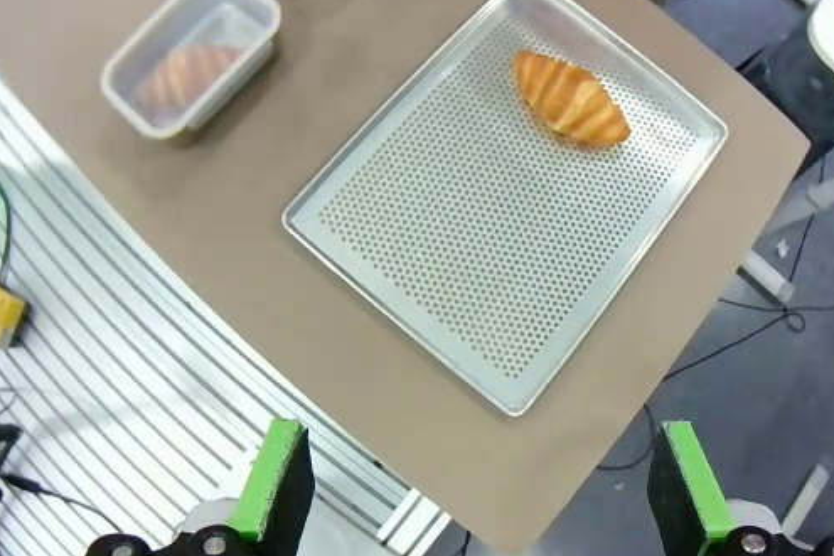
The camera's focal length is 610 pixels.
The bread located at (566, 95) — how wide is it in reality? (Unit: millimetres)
Around 69 millimetres
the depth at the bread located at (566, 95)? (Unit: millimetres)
Around 602 millimetres
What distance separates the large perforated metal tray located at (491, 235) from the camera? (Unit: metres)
Around 0.613 metres
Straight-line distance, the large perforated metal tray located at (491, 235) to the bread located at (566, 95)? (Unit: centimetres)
Around 16.2 centimetres
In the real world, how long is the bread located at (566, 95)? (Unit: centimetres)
Around 13.8 centimetres
